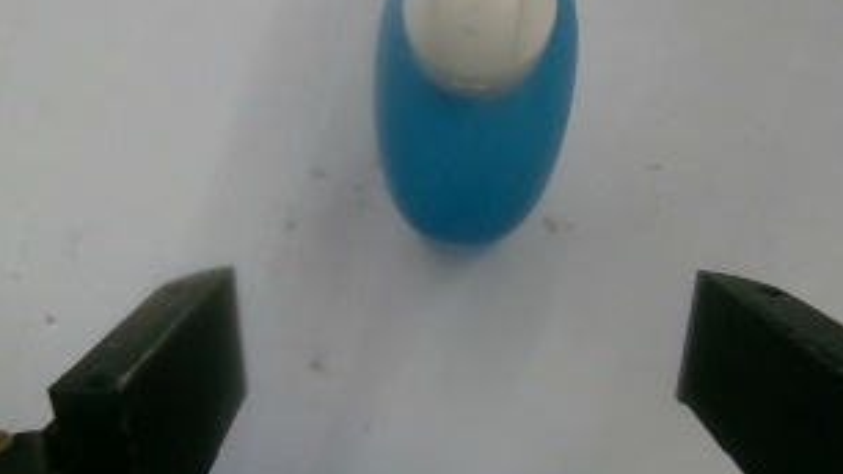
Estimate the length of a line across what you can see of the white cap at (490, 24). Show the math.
Real size ≈ 3.1 cm
Endpoints: (406, 24), (552, 24)
Apparent size = 552 − 406 = 146 px
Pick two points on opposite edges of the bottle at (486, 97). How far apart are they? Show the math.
Real size ≈ 5.0 cm
Endpoints: (376, 97), (571, 97)
Apparent size = 571 − 376 = 195 px
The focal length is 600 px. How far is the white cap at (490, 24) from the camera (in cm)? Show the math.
Distance from the camera = focal length × real size / apparent size = 600 × 3.1 / 146 = 12.7 cm
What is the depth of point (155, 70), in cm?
32.7
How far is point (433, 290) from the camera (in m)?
0.317
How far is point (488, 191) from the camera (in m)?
0.155
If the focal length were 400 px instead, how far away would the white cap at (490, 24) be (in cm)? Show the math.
Distance from the camera = focal length × real size / apparent size = 400 × 3.1 / 146 = 8.5 cm
